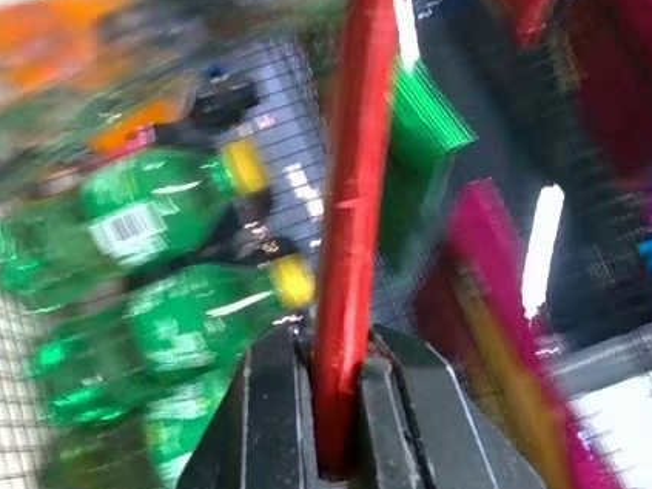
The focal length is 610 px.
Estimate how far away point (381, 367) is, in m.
0.078
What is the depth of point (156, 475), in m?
0.276
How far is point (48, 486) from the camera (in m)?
0.298
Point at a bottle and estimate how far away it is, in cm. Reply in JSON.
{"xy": [107, 363], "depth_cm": 31.3}
